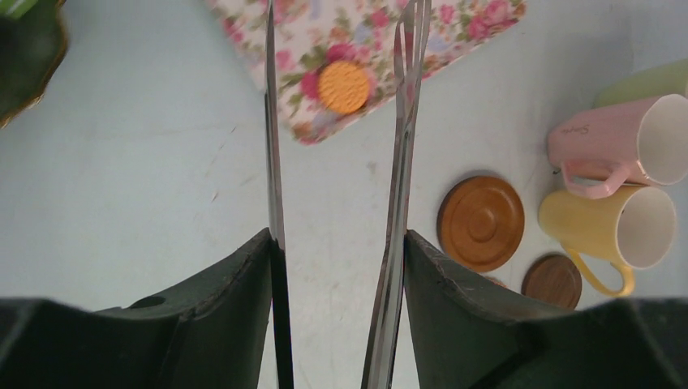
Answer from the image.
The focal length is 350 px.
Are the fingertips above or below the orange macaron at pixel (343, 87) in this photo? Below.
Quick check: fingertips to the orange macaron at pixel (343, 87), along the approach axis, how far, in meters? 0.204 m.
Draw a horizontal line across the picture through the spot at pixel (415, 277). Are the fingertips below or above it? Above.
